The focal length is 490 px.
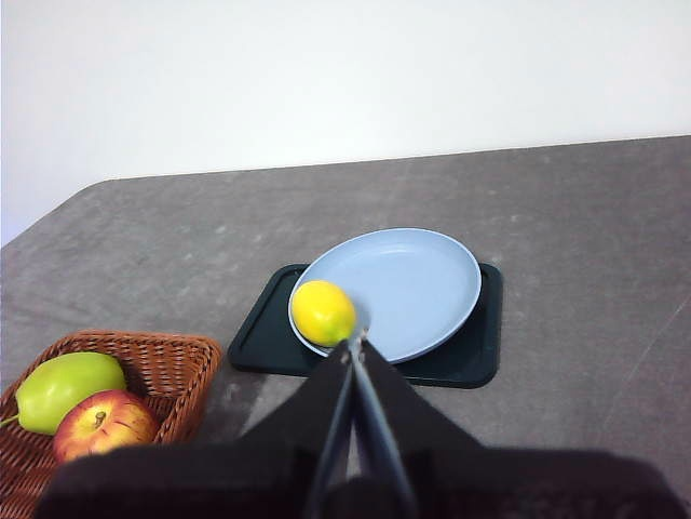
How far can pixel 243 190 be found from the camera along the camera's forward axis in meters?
0.834

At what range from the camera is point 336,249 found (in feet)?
1.867

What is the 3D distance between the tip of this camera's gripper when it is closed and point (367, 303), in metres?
0.382

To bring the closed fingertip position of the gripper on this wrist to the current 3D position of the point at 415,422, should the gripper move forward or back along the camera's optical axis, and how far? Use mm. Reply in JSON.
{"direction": "back", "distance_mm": 47}

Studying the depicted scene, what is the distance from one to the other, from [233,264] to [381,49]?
1.251 ft

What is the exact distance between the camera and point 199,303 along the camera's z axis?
1.961 feet

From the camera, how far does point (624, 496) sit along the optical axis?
5.3 cm

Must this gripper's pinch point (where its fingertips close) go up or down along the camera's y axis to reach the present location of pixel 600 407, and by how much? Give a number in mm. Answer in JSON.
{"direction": "down", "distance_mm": 89}

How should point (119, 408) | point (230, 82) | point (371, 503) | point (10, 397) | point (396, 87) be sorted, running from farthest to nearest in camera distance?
point (230, 82) → point (396, 87) → point (10, 397) → point (119, 408) → point (371, 503)

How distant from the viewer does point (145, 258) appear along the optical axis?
0.716 m

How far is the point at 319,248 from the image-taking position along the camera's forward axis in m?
0.639

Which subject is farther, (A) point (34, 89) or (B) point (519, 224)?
(A) point (34, 89)

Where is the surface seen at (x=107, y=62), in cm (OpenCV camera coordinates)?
(-43.0, -34.2, 85.3)

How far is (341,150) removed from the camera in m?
0.834

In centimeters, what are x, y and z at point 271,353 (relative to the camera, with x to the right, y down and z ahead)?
(-8.4, 9.6, 49.3)

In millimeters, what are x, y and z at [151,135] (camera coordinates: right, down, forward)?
(-382, -231, 922)

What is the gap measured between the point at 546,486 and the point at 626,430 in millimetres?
366

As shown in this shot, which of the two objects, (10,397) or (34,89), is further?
(34,89)

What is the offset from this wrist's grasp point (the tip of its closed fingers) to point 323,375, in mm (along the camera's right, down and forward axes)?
(-7, 0, -29)

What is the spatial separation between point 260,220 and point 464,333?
1.289ft

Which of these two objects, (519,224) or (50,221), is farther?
(50,221)

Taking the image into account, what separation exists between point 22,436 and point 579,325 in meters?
0.508

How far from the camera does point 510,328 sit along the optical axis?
0.460 m

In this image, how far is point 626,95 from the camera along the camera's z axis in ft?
2.195

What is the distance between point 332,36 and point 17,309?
593mm

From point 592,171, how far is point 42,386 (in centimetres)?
66.5

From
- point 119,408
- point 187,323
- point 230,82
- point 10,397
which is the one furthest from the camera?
point 230,82
